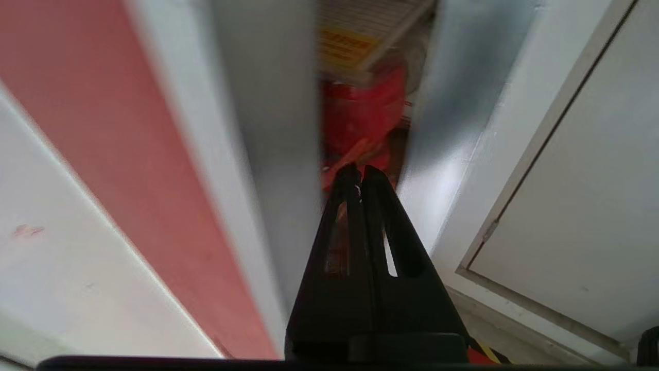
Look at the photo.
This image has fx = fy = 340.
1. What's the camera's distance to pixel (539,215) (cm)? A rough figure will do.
around 104 centimeters
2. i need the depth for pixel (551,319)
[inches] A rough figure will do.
around 50 inches
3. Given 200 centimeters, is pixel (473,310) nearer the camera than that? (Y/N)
Y
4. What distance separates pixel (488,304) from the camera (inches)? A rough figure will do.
around 54 inches
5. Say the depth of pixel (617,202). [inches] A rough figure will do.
around 35 inches
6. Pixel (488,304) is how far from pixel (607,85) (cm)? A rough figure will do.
around 96 centimeters
